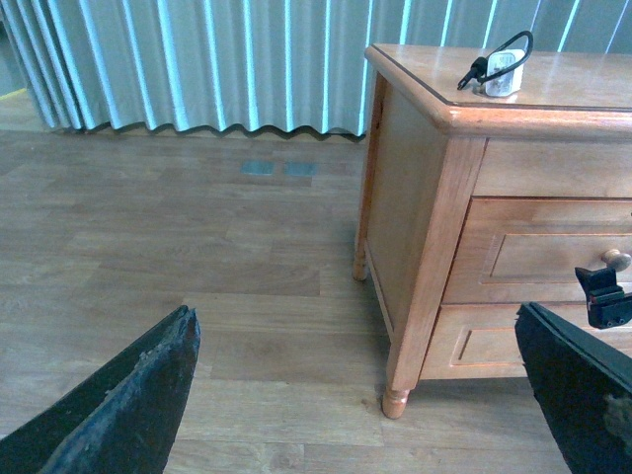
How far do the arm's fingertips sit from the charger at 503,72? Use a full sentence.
The straight-line distance between the gripper tips and the charger at 503,72 is 33.9 cm.

